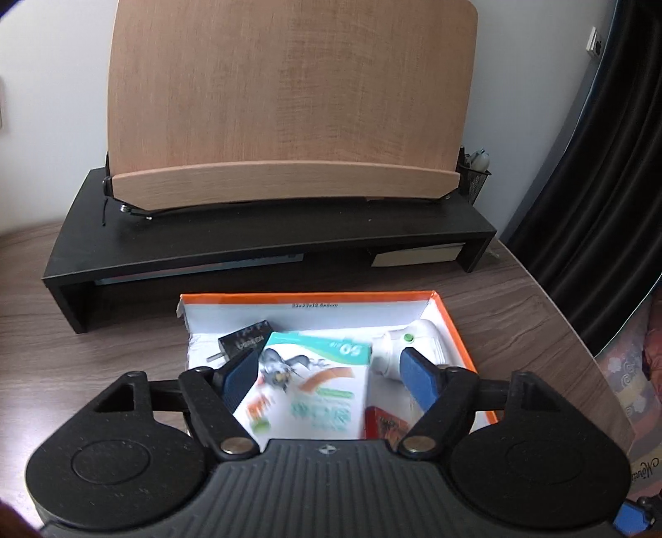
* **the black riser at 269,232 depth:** 25.7 cm
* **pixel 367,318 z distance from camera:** 28.1 cm
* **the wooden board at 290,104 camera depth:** 24.6 cm
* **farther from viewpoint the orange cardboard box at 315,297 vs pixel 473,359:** pixel 473,359
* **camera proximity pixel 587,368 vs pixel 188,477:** pixel 188,477
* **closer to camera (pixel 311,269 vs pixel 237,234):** pixel 237,234
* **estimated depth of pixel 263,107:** 23.8 cm
